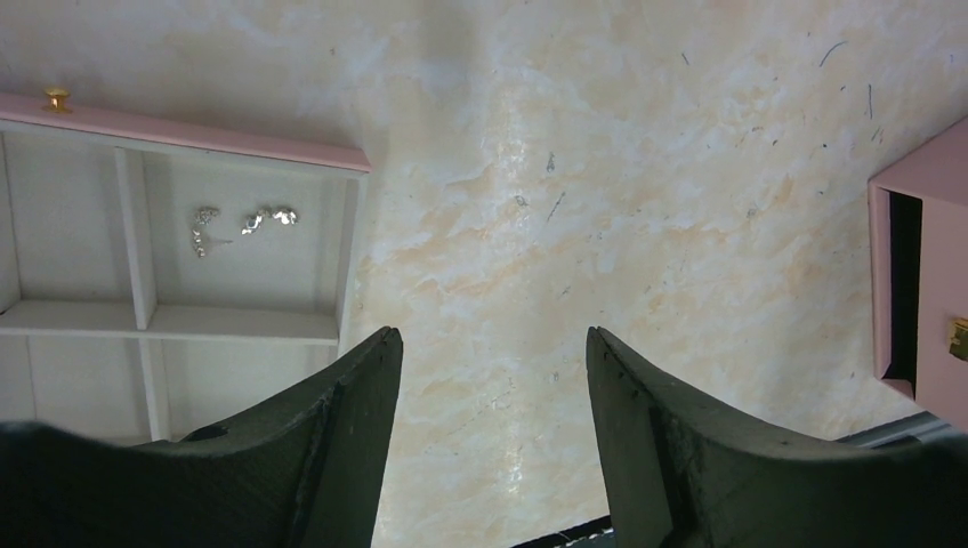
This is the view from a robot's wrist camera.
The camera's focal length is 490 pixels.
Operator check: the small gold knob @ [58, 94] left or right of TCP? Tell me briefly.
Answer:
From the hand's current position, the small gold knob @ [58, 94] is to the left.
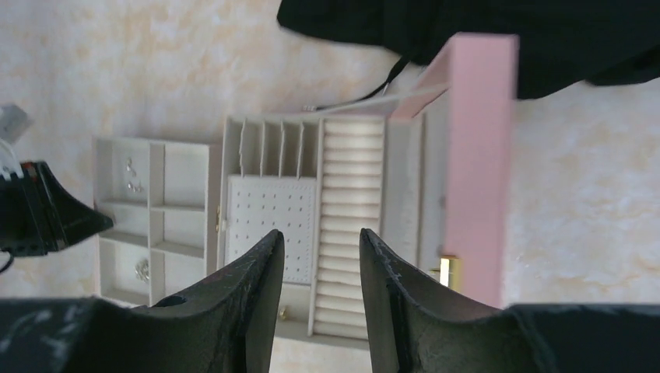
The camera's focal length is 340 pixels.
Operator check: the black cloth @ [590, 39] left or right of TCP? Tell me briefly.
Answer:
From the hand's current position, the black cloth @ [590, 39] is to the right.
